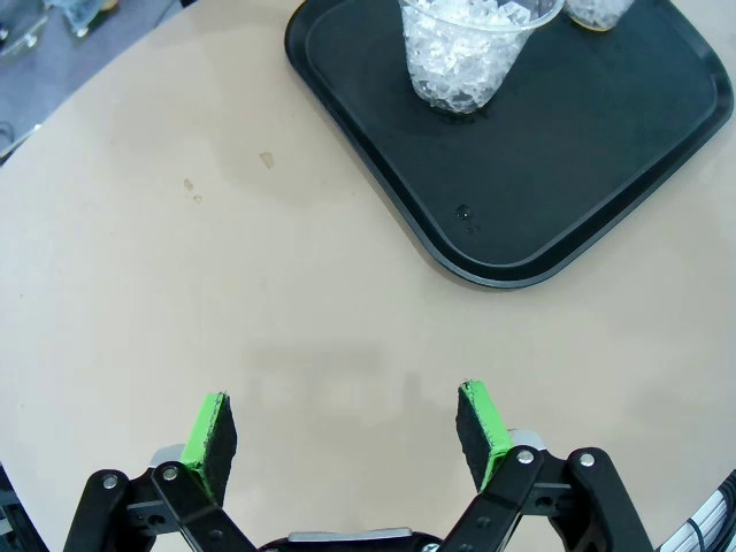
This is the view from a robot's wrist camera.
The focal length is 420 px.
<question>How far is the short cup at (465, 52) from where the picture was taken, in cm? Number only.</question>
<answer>18.8</answer>
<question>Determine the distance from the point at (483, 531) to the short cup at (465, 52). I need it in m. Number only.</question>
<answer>0.206</answer>
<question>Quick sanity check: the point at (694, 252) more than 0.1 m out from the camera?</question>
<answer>yep</answer>
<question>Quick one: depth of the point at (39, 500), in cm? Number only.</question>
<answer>24.4</answer>
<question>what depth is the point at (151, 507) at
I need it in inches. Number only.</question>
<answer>3.3</answer>
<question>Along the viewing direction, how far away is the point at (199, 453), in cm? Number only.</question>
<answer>10.1</answer>
